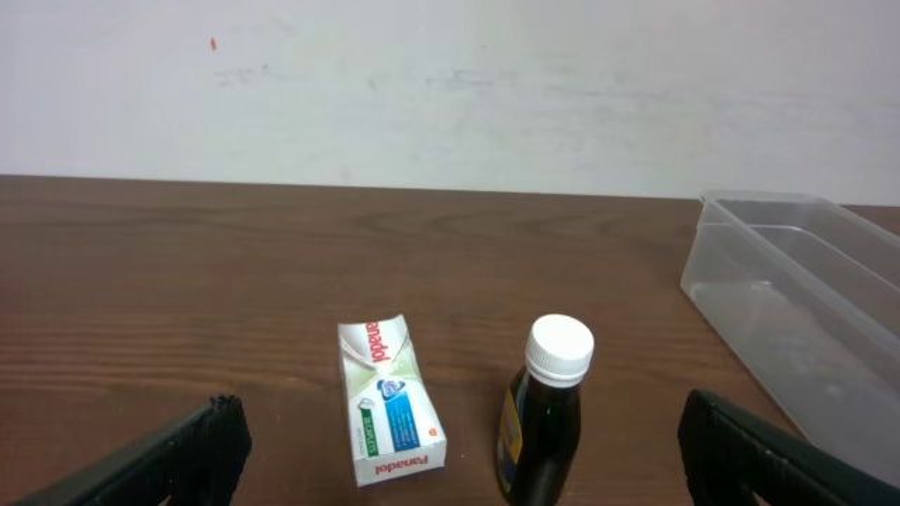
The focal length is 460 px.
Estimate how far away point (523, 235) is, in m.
0.531
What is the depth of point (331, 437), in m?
0.282
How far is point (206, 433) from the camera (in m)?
0.081
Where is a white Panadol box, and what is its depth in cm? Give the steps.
Pixel: (398, 440)
Edge pixels: (347, 406), (425, 393)
Size in pixels = √((425 − 347)² + (406 − 393)²) = 79 px
Actual size ≈ 4.6 cm
Distance from the camera = focal length × actual size / size in pixels = 460 × 4.6 / 79 = 26.8 cm
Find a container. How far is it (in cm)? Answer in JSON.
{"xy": [792, 276], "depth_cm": 30.8}
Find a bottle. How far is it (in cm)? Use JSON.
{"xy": [539, 433], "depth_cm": 22.0}
